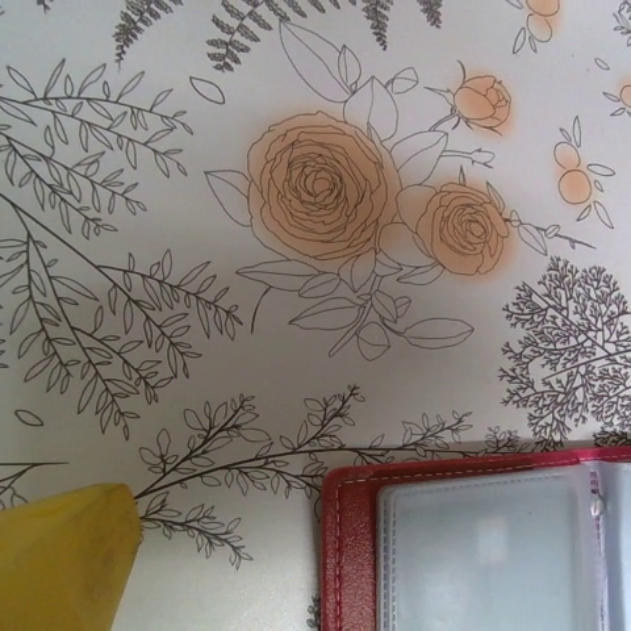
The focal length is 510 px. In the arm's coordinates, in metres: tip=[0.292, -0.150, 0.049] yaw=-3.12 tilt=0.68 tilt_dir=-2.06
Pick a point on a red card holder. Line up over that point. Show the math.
Red card holder: at (351, 487)
Spot straight below the gripper: (342, 476)
Gap right in the picture ≈ 0.003 m
Gap up in the picture ≈ -0.002 m
Picture right, in the arm's axes = (cos(yaw), sin(yaw)) = (cos(-3.12), sin(-3.12)) = (-1.000, -0.022)
Picture up, in the arm's axes = (-sin(yaw), cos(yaw)) = (0.022, -1.000)
Move = gap right × picture right + gap up × picture up = 0.003 × (-1.000, -0.022) + (-0.002) × (0.022, -1.000) = (-0.003, 0.002) m
Target = tip + move = (0.292, -0.150) + (-0.003, 0.002) = (0.289, -0.148) m
Distance to move = √((-0.003)² + 0.002²) = 0.004 m
Lined up before the move (within 0.02 m)? 0.004 < 0.02, so yes
